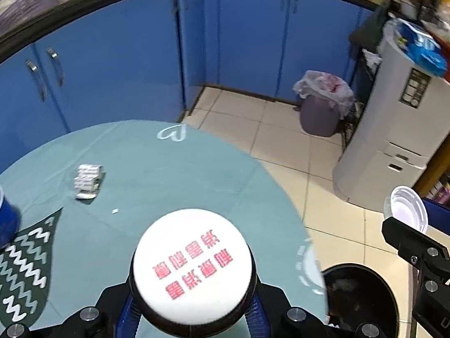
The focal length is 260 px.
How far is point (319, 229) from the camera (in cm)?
94.9
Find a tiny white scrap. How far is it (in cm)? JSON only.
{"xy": [114, 211], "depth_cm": 30.5}
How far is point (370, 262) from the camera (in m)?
0.843
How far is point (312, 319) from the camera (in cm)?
7.1
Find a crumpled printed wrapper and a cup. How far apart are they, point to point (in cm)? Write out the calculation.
Crumpled printed wrapper: pixel (88, 182), depth ~ 30.9 cm
Cup: pixel (406, 209), depth ~ 13.5 cm
Difference across the image ~ 28.9 cm
Depth difference = 30.9 - 13.5 = 17.4 cm
Distance = sqrt(difference across the image**2 + depth difference**2) = sqrt(28.9**2 + 17.4**2) = 33.7 cm
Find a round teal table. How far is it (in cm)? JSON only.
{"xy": [152, 188], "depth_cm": 32.3}
